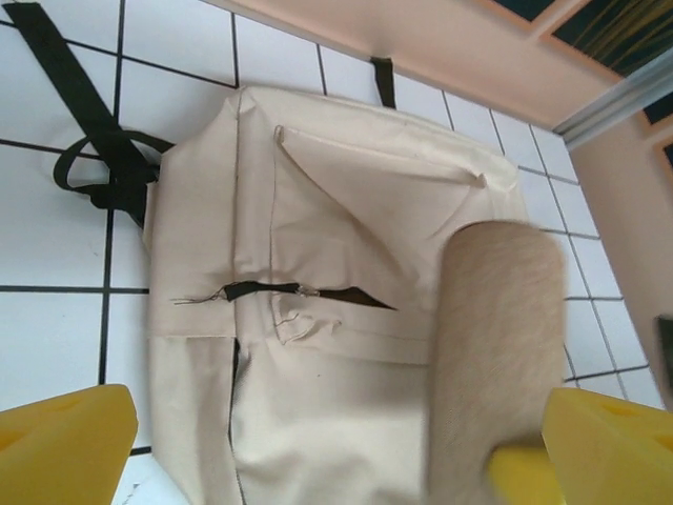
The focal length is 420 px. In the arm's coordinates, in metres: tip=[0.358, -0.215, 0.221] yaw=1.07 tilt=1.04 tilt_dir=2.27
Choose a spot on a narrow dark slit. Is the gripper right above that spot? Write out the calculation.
Narrow dark slit: pixel (326, 296)
Spot straight below the gripper: (165, 441)
Gap right in the picture ≈ 0.087 m
Gap up in the picture ≈ 0.097 m
Picture right, in the arm's axes = (cos(yaw), sin(yaw)) = (cos(1.07), sin(1.07)) = (0.480, 0.877)
Picture up, in the arm's axes = (-sin(yaw), cos(yaw)) = (-0.877, 0.480)
Move = gap right × picture right + gap up × picture up = 0.087 × (0.480, 0.877) + 0.097 × (-0.877, 0.480) = (-0.043, 0.123) m
New position = tip + move = (0.358, -0.215) + (-0.043, 0.123) = (0.315, -0.092) m
Length of the move = √((-0.043)² + 0.123²) = 0.130 m
Lined up (within 0.02 m)? 0.130 ≥ 0.02, so no
